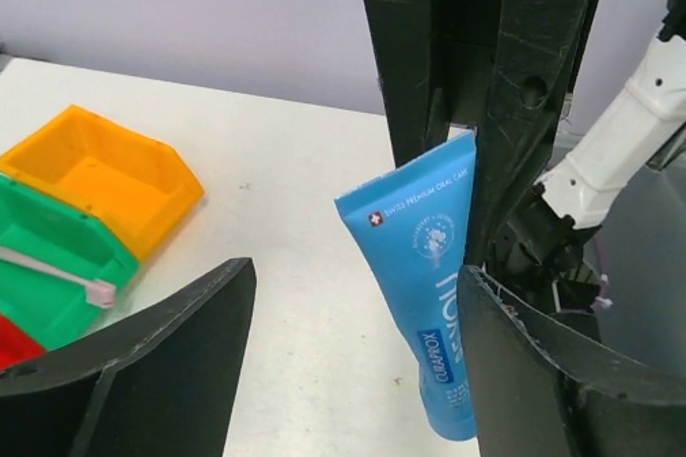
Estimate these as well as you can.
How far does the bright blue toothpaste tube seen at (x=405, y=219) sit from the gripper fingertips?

About 0.02 meters.

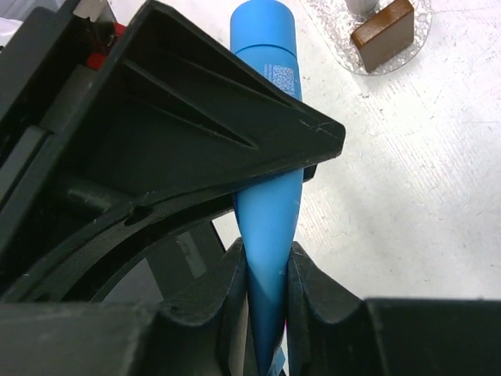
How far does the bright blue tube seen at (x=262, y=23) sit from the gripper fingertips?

About 0.09 meters.

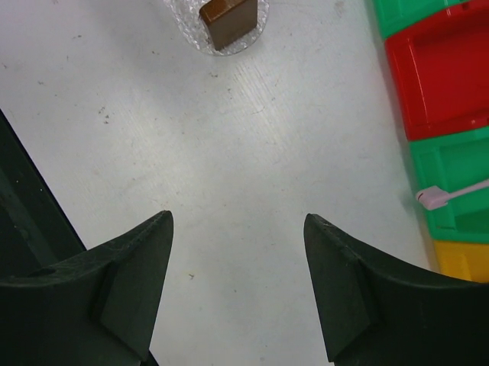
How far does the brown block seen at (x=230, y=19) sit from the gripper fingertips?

About 0.24 meters.

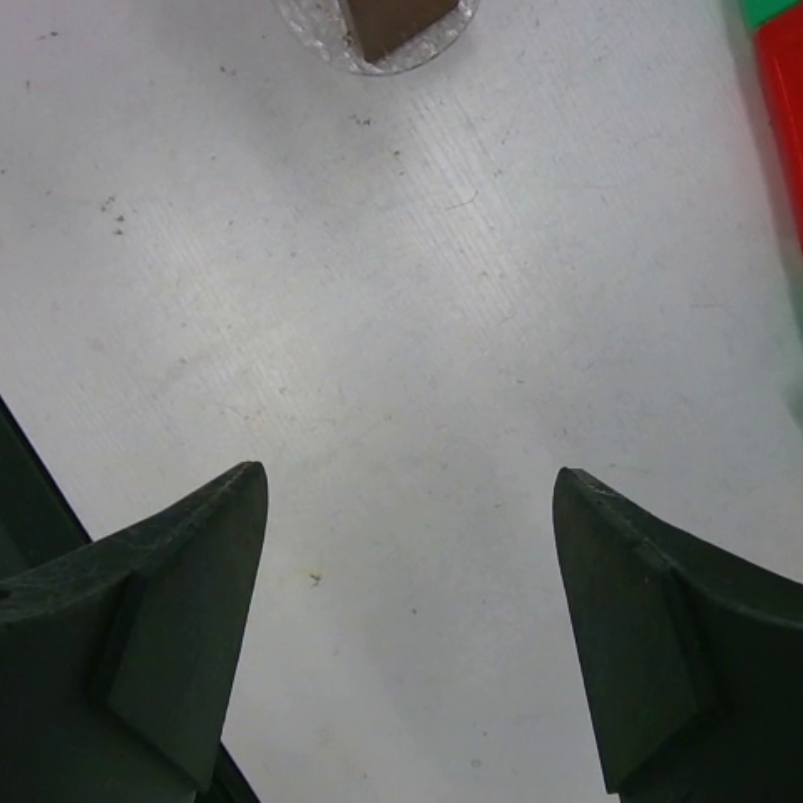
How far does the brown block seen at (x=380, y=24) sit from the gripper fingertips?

About 0.26 meters.

